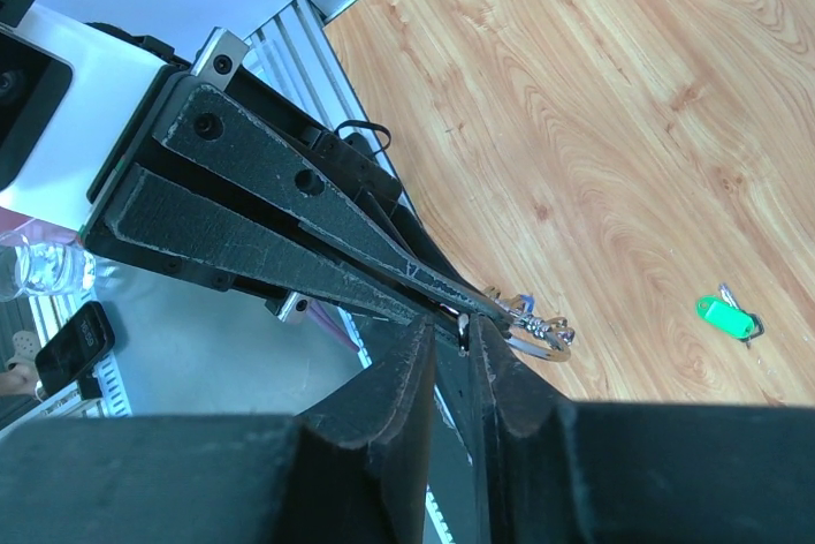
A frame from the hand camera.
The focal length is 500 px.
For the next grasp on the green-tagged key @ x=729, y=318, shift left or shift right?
right

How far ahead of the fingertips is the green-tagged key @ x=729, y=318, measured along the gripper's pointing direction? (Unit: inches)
6.2 in

